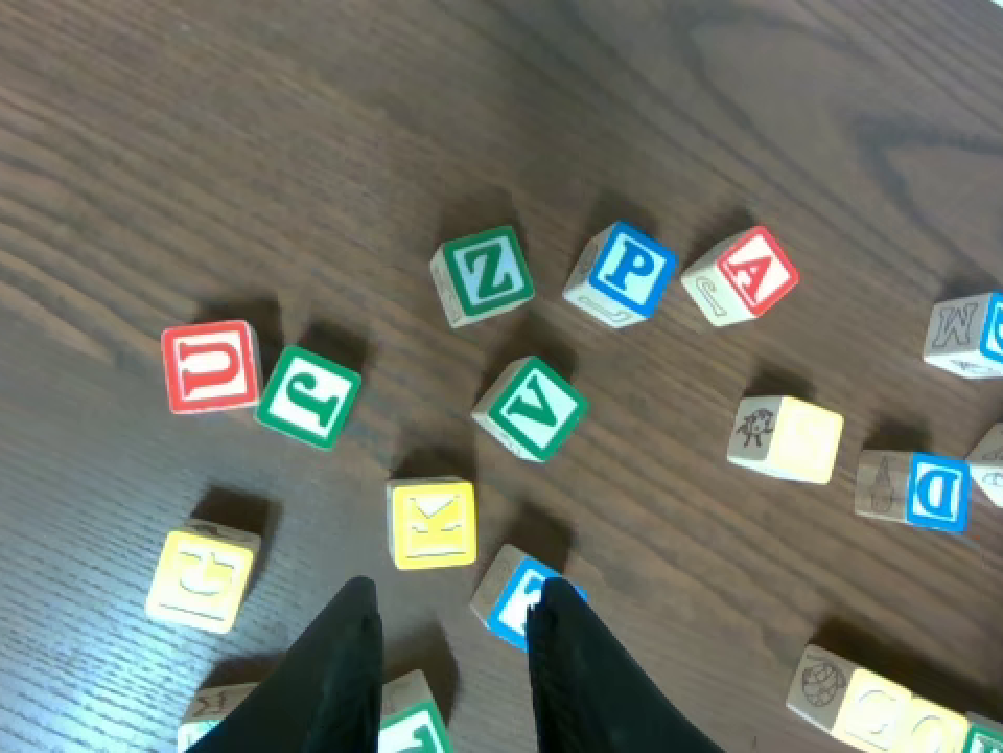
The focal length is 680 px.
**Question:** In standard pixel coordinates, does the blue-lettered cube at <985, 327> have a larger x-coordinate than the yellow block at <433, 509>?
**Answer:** yes

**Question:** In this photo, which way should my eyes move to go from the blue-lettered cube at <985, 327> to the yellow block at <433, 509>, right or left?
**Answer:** left

